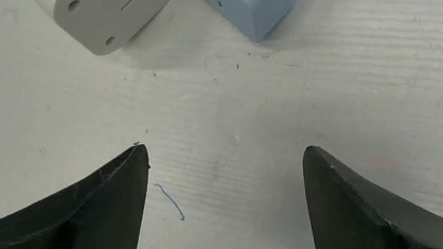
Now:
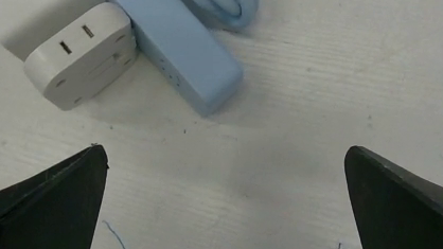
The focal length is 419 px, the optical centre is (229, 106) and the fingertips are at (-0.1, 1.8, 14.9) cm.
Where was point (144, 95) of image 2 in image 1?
[188, 32]
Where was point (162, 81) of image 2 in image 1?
[207, 10]
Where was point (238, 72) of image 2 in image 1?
out of view
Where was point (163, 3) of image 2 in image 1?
out of view
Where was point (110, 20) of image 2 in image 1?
out of view
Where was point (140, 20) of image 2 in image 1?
out of view
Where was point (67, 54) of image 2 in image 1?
out of view
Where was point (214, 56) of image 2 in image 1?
out of view
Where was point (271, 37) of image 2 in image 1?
out of view
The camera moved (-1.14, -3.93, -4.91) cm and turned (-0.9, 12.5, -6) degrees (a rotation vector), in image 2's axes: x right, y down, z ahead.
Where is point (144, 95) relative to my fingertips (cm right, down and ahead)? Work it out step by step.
In image 1: (188, 32)
Lens distortion: small
Corrected for the turn = (188, 32) rotated by (0.9, -12.5, 6) degrees = (101, 13)
Disparity in y = 13 - 95 = -82 px
Pixels from centre = 13 - 106 = -93 px
Depth = (focal length * move down - pixels from centre * move ahead) / disparity = (419 * (-3.93) - (-93) * (-4.91)) / (-82) = (-1646.67 - 456.63) / (-82) = -2103.3 / (-82) = 25.7 cm
Right of the camera = (x - centre x) * depth / focal length = (144 - 229) * 25.7 / 419 = -5.2 cm
Down from the camera = (y - centre y) * depth / focal length = (95 - 106) * 25.7 / 419 = -0.7 cm
From the fingertips = (right, down, depth) - fingertips = (-5.2, -0.7, 25.7) - (-0.1, 1.8, 14.9) = (-5.1, -2.5, 10.8) cm
Between the fingers? no
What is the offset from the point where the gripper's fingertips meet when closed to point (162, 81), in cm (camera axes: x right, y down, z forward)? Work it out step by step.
In image 1: (207, 10)
Lens distortion: small
Corrected for the turn = (207, 10) rotated by (0.9, -12.5, 6) degrees = (124, -7)
Disparity in y = -7 - 81 = -88 px
Pixels from centre = -7 - 106 = -113 px
Depth = (focal length * move down - pixels from centre * move ahead) / disparity = (419 * (-3.93) - (-113) * (-4.91)) / (-88) = (-1646.67 - 554.83) / (-88) = -2201.5 / (-88) = 25.0 cm
Right of the camera = (x - centre x) * depth / focal length = (162 - 229) * 25.0 / 419 = -4.0 cm
Down from the camera = (y - centre y) * depth / focal length = (81 - 106) * 25.0 / 419 = -1.5 cm
From the fingertips = (right, down, depth) - fingertips = (-4.0, -1.5, 25.0) - (-0.1, 1.8, 14.9) = (-3.9, -3.3, 10.1) cm
Between the fingers? no
